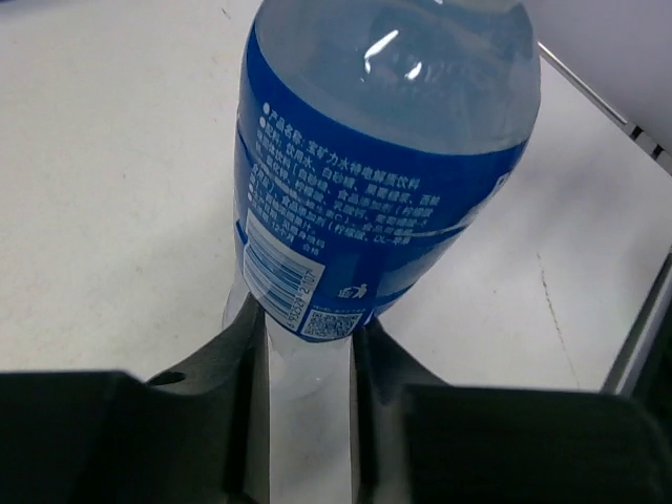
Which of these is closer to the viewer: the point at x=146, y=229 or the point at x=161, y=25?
The point at x=146, y=229.
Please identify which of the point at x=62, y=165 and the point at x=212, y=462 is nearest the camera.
The point at x=212, y=462.
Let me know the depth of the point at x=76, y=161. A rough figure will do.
217 mm.
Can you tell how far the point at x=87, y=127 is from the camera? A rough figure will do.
227 mm.
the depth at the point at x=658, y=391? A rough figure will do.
264 mm.
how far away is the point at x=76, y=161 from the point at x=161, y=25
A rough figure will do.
121 mm.
